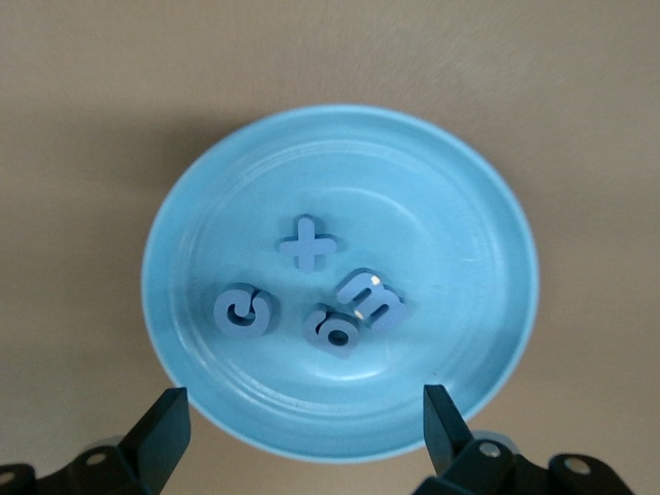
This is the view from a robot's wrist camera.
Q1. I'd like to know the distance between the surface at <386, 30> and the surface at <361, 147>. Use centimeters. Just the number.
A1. 5.4

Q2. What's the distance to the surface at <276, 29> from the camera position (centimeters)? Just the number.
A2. 18.2

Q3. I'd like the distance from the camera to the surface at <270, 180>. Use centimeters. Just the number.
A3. 19.6

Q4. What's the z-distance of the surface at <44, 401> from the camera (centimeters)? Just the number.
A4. 24.7

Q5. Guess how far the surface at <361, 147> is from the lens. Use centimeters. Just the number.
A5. 18.9

